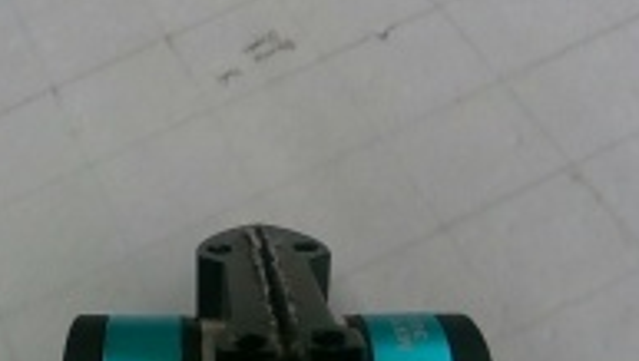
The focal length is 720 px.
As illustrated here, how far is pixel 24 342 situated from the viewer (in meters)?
0.11

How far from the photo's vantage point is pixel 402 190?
0.404 ft

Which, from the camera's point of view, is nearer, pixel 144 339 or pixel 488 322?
pixel 144 339

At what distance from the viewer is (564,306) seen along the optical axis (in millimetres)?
114

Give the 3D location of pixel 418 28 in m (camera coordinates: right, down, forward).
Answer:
(0.017, -0.027, 0.140)

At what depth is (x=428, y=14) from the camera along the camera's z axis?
0.467 ft

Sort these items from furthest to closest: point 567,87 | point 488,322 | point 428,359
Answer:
point 567,87
point 488,322
point 428,359

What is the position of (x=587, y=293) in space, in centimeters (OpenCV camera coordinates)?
(3.9, 1.7, 11.5)

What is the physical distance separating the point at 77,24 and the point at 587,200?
0.10 metres

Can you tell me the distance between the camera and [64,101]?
0.430 feet

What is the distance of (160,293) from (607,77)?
84 mm

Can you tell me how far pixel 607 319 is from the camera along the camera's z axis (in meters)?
0.11

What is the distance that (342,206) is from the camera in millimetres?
121

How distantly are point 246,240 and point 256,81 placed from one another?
0.157ft

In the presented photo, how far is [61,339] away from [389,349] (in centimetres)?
5.8

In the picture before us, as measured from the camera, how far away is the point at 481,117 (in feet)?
0.43

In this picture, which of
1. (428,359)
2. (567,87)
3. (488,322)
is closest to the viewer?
(428,359)

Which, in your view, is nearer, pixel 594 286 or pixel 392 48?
pixel 594 286

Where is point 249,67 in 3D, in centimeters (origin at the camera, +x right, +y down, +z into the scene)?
(-1.3, -2.1, 13.5)

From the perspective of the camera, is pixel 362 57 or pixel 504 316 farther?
pixel 362 57

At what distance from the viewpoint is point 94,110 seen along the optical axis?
0.13 meters

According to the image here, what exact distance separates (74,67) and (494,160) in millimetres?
77

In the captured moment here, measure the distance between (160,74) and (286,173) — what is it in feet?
0.10
